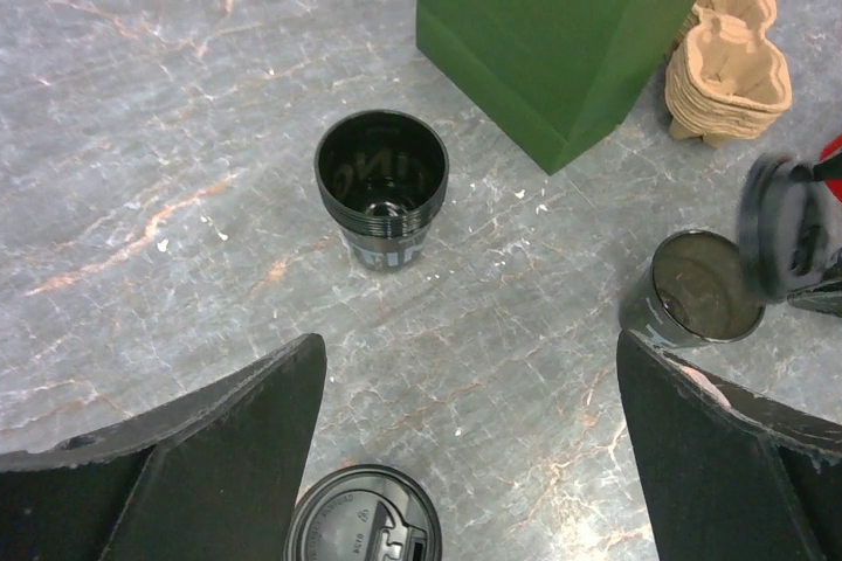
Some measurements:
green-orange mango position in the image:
Not in this picture.
the open cup near (381, 186) left-right offset relative to the gripper:
Left by 7.4 centimeters.
loose lid in frame:
Y.
